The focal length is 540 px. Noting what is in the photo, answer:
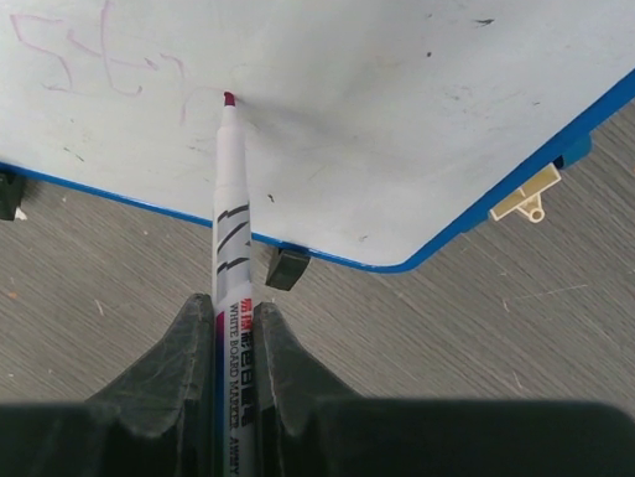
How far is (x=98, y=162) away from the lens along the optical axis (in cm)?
21.4

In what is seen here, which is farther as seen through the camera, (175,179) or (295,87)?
(175,179)

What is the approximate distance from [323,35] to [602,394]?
0.285 metres

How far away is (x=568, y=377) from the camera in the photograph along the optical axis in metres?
0.319

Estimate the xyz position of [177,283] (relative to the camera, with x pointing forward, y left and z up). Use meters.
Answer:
(0.281, 0.075, -0.024)

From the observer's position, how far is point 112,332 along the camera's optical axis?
0.935 feet

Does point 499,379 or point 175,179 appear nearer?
point 175,179

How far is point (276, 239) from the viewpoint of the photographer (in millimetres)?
247

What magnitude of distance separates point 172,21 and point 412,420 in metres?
0.130

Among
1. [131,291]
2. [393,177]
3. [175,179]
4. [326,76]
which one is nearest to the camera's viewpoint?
[326,76]

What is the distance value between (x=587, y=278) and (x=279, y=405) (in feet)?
0.879

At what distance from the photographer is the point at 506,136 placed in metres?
0.156

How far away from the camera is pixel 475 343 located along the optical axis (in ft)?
1.010

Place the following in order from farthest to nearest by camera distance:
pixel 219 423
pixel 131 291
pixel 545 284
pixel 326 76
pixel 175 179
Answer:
pixel 545 284 → pixel 131 291 → pixel 175 179 → pixel 326 76 → pixel 219 423

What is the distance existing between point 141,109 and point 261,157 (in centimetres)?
4.4

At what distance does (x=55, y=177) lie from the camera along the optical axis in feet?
0.768

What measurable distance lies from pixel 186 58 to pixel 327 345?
0.628ft

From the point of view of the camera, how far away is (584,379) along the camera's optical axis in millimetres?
321

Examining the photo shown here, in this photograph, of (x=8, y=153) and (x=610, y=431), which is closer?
(x=610, y=431)

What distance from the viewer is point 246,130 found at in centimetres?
17.5

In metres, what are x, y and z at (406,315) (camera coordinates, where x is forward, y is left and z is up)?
(0.299, -0.047, -0.042)

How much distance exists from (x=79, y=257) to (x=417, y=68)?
20.7cm

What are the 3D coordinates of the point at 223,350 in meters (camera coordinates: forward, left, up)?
(0.118, 0.021, -0.025)
